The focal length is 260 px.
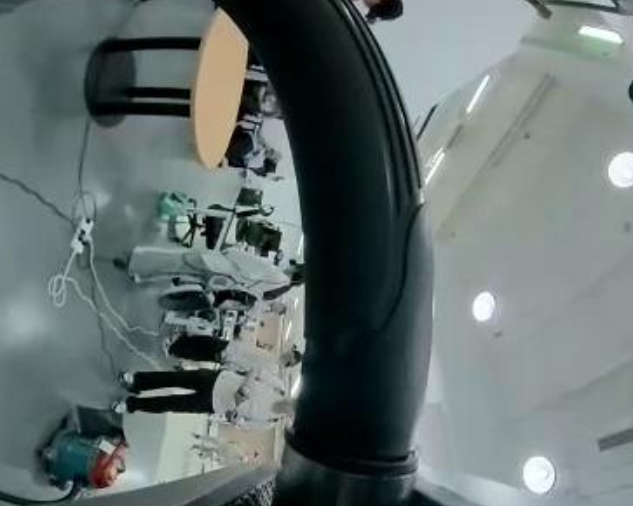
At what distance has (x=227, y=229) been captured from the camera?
2790mm

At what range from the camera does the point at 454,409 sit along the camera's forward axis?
417.0 centimetres

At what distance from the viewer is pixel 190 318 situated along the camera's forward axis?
323.6 centimetres

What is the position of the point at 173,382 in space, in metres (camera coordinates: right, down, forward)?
(-1.368, 1.132, 2.082)

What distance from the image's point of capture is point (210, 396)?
2.052 meters

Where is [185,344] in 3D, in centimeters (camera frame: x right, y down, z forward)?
(-182.7, 117.1, 327.1)

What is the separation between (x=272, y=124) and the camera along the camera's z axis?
4.062 meters

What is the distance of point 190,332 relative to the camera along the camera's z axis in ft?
11.078

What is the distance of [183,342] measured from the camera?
3277mm

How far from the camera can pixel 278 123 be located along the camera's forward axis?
4.054 metres

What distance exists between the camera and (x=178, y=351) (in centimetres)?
323.1
